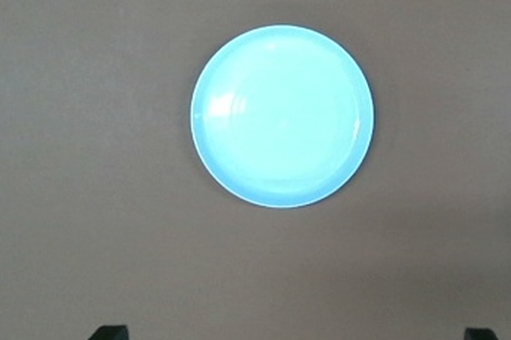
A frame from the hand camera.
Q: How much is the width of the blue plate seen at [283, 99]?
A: approximately 18.5 centimeters
